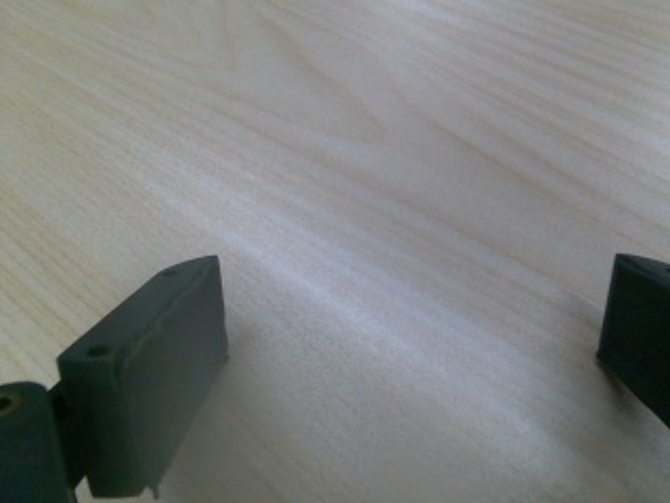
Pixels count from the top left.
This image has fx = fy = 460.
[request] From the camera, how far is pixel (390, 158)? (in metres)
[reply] Estimated at 0.127 metres.
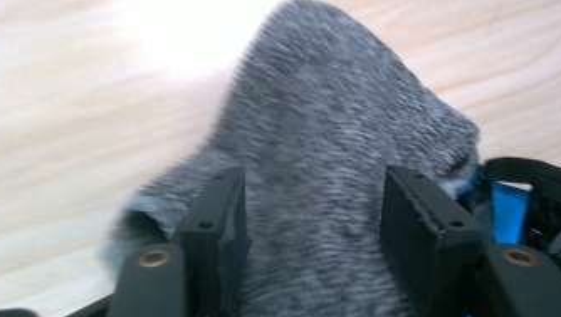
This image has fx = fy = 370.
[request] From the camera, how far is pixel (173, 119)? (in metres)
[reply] Estimated at 0.155 metres.
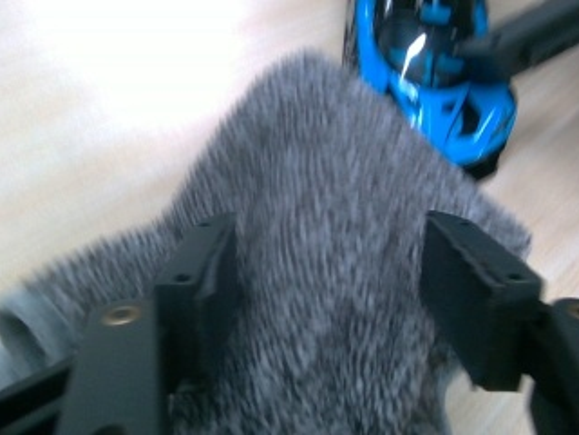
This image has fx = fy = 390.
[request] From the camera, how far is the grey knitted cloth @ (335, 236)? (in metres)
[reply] Estimated at 0.098 metres.
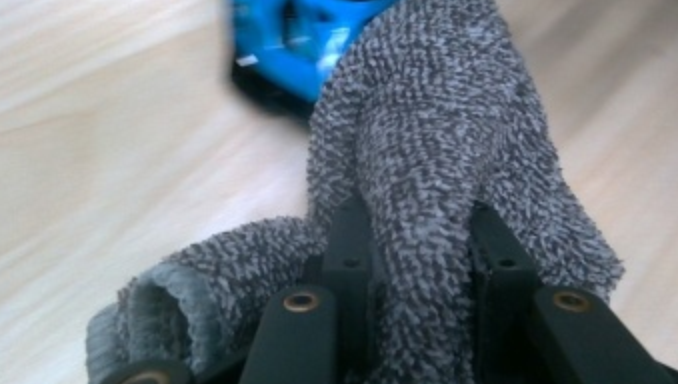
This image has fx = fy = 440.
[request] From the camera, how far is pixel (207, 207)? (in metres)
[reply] Estimated at 0.124 metres.
